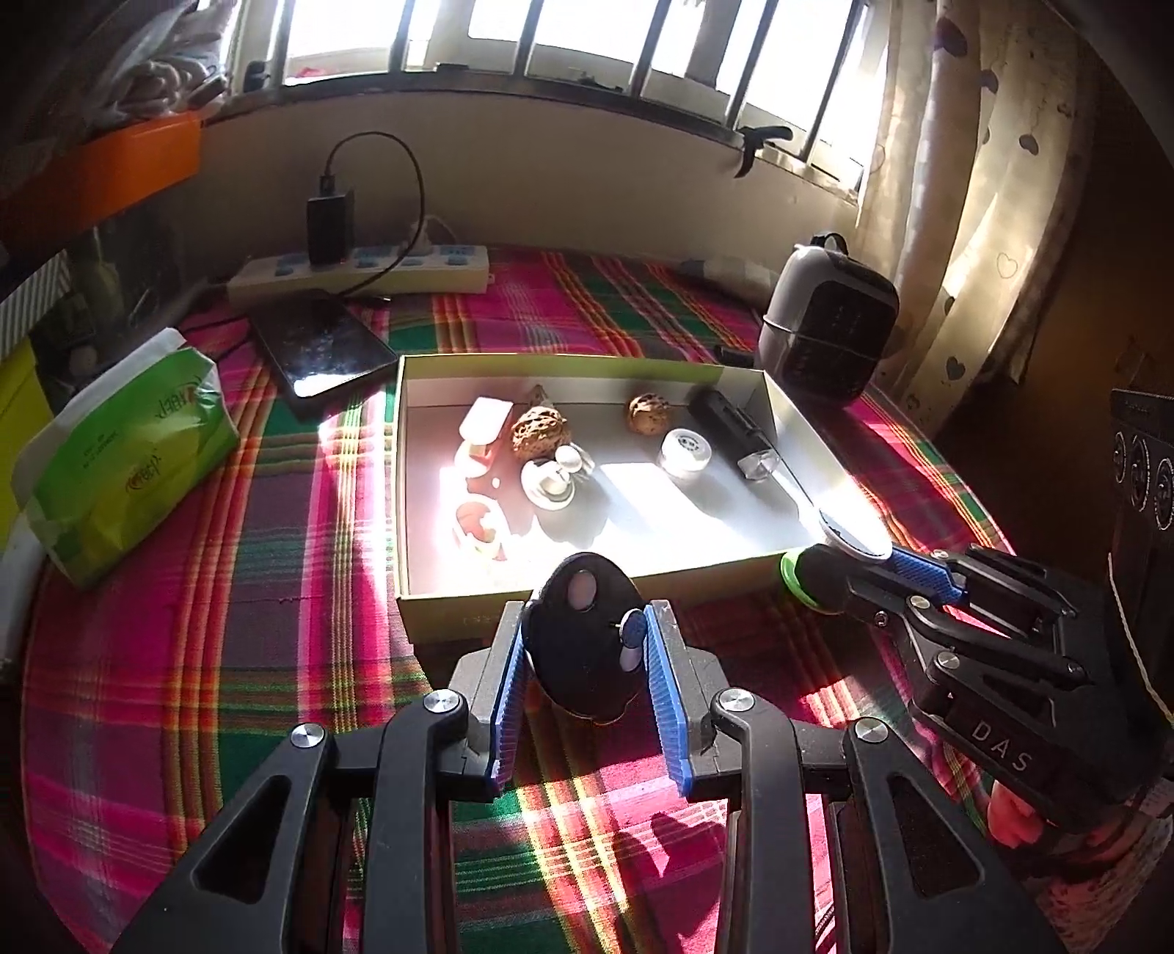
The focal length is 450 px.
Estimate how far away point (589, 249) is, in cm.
51.2
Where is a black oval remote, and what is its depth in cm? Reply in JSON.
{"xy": [584, 635], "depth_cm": 11.0}
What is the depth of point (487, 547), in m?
0.177
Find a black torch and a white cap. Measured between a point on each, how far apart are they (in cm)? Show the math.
Black torch: at (738, 428), depth ≈ 26.5 cm
White cap: at (687, 451), depth ≈ 24.1 cm
Gap in the image plane ≈ 4.2 cm
Depth gap = 26.5 − 24.1 = 2.4 cm
Distance = √(gap in the image plane² + depth gap²) = √(4.2² + 2.4²) = 4.8 cm
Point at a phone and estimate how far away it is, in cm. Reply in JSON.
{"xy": [319, 351], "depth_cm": 25.5}
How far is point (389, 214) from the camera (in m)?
0.402
